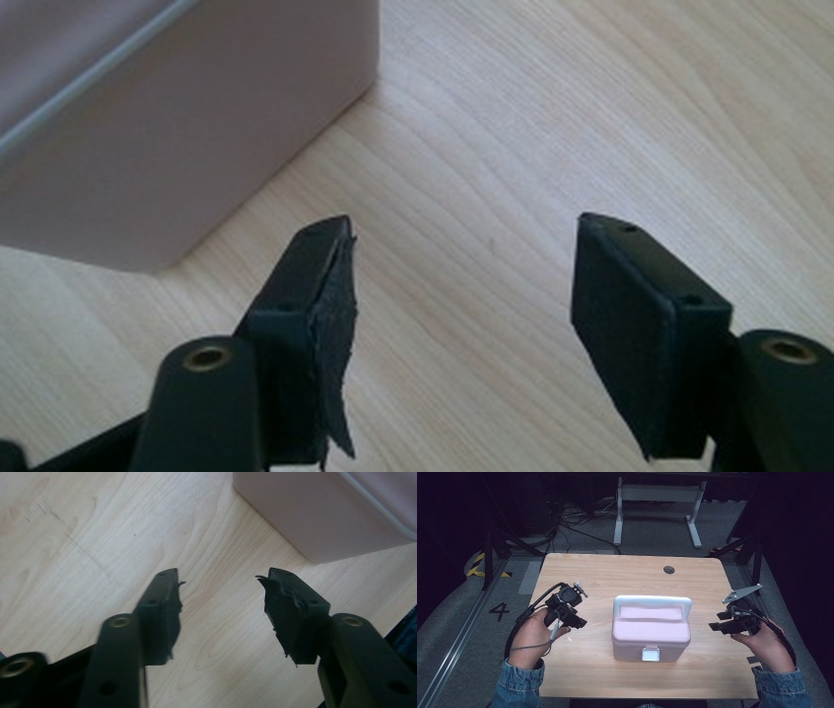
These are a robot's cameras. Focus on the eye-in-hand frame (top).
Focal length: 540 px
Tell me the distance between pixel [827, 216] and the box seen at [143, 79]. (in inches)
10.9 in
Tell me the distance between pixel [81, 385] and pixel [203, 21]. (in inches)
6.7 in
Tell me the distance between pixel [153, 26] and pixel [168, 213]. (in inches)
3.4 in
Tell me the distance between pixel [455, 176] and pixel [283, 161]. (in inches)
2.9 in
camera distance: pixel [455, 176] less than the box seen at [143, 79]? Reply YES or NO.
NO
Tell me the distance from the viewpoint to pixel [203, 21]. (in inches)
4.8 in
